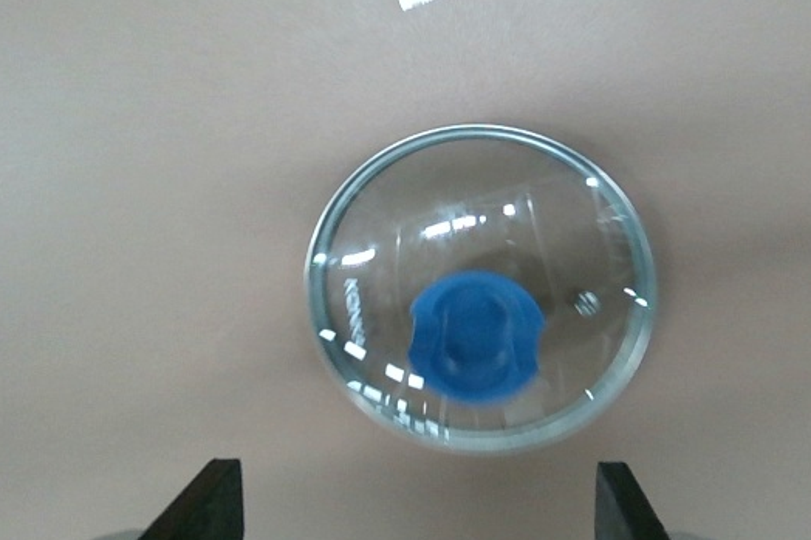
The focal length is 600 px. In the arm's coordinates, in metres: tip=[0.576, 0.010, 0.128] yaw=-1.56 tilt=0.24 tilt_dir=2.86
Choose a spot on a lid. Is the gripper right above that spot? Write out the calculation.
Lid: pixel (480, 270)
Spot straight below the gripper: (455, 296)
Offset right in the image ≈ 0.011 m
Offset up in the image ≈ 0.007 m
Image right, in the arm's axes = (cos(yaw), sin(yaw)) = (cos(-1.56), sin(-1.56)) = (0.011, -1.000)
Image up, in the arm's axes = (-sin(yaw), cos(yaw)) = (1.000, 0.011)
Move = offset right × image right + offset up × image up = 0.011 × (0.011, -1.000) + 0.007 × (1.000, 0.011) = (0.007, -0.011) m
Target = tip + move = (0.576, 0.010) + (0.007, -0.011) = (0.583, -0.001) m
Distance to move = √(0.007² + (-0.011)²) = 0.013 m
Lined up (within 0.02 m)? 0.013 < 0.02, so yes
